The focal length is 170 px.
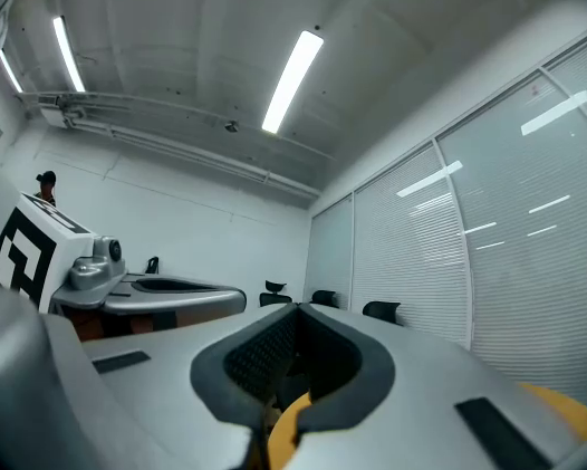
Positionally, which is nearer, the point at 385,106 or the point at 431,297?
the point at 431,297

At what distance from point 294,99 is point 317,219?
1895 mm

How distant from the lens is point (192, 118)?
90.52 inches

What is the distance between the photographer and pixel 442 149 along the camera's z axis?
93.4cm

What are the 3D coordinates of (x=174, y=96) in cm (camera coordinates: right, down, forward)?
(-213.3, -236.9, 203.9)

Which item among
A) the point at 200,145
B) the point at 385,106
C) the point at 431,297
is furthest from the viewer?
the point at 200,145

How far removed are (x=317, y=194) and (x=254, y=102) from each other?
6.059 feet

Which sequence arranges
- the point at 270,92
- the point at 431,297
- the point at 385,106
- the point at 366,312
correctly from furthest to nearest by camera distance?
the point at 270,92, the point at 385,106, the point at 366,312, the point at 431,297

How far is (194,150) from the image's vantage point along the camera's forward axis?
2.064 meters

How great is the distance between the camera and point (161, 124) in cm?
240.1

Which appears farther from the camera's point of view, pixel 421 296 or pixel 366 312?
pixel 366 312

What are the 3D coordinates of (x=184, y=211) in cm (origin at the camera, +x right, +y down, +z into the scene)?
(-167.6, -33.7, 233.0)

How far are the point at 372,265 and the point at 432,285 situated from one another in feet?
1.927

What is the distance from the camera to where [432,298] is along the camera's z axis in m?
0.875

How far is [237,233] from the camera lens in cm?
256.3

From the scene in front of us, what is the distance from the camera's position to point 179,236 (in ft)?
7.293

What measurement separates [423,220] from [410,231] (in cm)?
13.8

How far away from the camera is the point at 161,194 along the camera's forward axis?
2.237 metres

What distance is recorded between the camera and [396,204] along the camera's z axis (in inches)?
52.15

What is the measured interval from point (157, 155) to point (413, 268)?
388.9 centimetres

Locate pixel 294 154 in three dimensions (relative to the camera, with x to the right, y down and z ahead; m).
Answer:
(0.002, -1.384, 2.700)

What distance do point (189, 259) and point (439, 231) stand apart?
9.247 feet

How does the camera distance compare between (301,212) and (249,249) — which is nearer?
(249,249)
